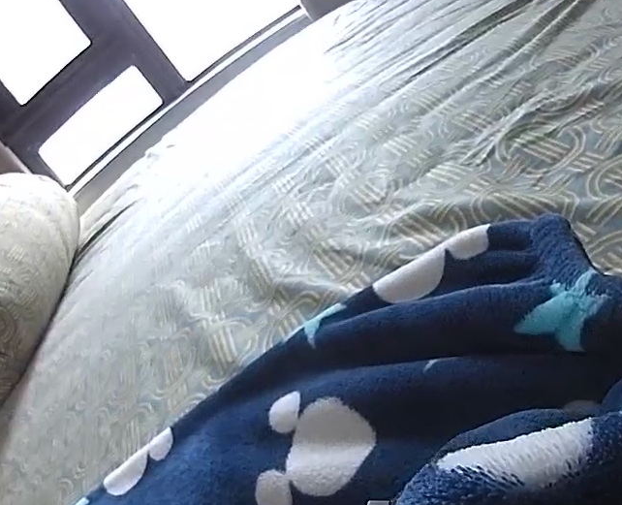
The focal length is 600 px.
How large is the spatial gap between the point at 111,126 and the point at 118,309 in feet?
6.11

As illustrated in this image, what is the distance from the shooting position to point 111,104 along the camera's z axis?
7.909 ft

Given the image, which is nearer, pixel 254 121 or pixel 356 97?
pixel 356 97

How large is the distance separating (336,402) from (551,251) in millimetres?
149

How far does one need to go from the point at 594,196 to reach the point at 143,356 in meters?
0.47

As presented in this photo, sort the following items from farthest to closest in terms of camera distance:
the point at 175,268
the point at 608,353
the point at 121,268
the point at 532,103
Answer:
the point at 121,268
the point at 175,268
the point at 532,103
the point at 608,353

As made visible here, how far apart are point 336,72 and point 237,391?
72.1 cm

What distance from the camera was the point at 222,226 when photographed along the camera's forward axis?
75.9 cm

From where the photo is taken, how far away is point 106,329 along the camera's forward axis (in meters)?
0.77

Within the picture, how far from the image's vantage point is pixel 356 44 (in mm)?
1092

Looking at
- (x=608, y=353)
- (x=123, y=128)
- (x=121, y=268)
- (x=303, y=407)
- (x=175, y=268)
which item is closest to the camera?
(x=608, y=353)

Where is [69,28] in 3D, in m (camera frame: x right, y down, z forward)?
(-1.016, -0.946, 2.232)

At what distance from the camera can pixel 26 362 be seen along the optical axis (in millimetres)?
925

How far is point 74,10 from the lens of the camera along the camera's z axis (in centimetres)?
220.0

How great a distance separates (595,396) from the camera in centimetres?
24.3

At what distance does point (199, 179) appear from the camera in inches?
39.62

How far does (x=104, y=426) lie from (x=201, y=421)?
199mm

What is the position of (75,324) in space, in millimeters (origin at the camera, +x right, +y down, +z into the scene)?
(-370, 97, 884)

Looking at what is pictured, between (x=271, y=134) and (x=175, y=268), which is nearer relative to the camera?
(x=175, y=268)

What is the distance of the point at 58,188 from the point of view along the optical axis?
1303 millimetres

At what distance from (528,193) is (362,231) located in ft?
0.51

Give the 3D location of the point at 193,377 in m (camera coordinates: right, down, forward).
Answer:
(-0.107, 0.108, 0.525)

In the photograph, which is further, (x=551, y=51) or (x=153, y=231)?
(x=153, y=231)
